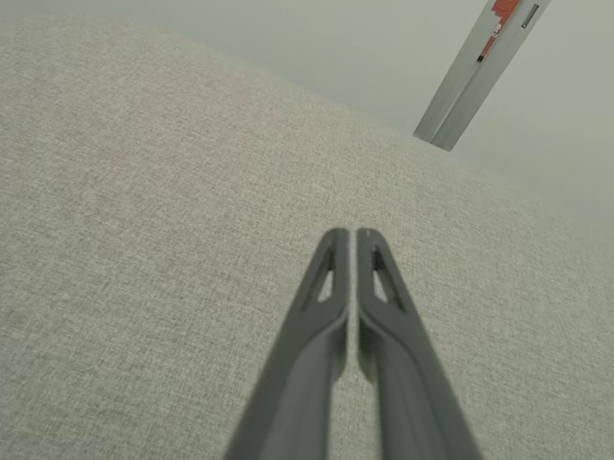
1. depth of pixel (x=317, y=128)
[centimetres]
~37.7 cm
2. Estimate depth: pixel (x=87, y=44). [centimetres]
~36.0 cm
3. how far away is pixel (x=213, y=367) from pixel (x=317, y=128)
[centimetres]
~23.5 cm
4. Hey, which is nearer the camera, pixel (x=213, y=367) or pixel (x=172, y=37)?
pixel (x=213, y=367)
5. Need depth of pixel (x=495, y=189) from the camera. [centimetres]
~42.3 cm
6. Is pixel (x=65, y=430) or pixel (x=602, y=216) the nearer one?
pixel (x=65, y=430)
